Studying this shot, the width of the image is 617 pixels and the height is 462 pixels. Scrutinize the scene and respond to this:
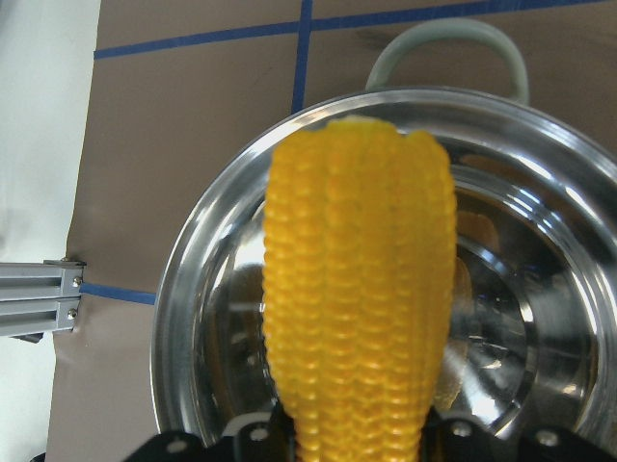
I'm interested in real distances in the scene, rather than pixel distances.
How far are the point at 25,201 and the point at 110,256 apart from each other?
25.3 cm

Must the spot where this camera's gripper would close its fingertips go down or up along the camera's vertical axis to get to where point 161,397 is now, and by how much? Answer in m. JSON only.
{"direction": "down", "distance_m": 0.029}

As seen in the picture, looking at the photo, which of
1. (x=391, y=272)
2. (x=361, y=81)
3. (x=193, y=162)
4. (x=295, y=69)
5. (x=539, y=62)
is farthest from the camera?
(x=193, y=162)

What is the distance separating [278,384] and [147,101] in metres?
0.370

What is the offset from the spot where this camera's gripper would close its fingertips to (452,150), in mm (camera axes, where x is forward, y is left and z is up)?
(40, -51, 94)

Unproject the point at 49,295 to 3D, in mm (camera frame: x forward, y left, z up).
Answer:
(403, 238, -60)

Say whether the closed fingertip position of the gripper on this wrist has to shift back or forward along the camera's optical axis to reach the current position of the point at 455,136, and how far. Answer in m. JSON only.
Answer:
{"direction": "forward", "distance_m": 0.030}

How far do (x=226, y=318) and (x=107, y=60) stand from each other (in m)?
0.330

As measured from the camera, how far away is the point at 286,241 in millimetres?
112

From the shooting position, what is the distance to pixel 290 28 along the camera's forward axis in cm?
36.9

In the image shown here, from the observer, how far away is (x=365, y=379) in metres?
0.112

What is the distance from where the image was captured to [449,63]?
1.043 feet

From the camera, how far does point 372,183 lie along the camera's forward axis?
106 millimetres

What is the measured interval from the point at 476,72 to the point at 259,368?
24.6cm

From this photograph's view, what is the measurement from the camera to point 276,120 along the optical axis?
1.203 ft

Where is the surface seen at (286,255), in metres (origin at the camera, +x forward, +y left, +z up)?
(0.113, 0.007, -0.006)

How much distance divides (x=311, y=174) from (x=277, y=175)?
0.010 metres

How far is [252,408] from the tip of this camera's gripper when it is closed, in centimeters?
12.0

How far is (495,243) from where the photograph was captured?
24.1 cm

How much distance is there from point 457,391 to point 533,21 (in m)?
0.246

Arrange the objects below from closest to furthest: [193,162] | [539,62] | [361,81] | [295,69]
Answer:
1. [539,62]
2. [361,81]
3. [295,69]
4. [193,162]

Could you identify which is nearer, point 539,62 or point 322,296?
point 322,296

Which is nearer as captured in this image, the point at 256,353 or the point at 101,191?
the point at 256,353

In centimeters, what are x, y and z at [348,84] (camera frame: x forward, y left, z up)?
(34.6, -2.8, 11.3)

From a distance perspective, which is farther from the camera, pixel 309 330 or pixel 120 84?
pixel 120 84

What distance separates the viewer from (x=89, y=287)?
1.398 ft

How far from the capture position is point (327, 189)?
0.351 feet
